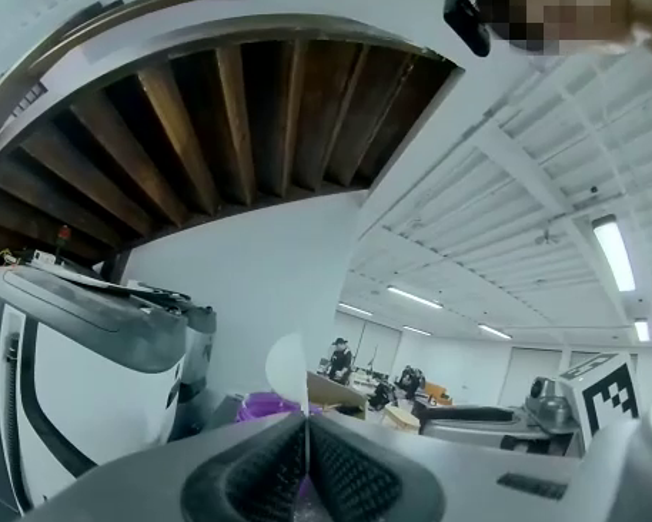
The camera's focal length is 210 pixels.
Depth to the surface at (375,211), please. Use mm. around 2060 millimeters
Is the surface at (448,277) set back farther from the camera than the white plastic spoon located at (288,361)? yes
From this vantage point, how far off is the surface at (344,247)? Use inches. around 73.1 inches
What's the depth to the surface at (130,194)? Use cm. around 106.5 centimeters
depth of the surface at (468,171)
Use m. around 1.563 meters
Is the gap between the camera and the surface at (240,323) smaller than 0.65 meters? no
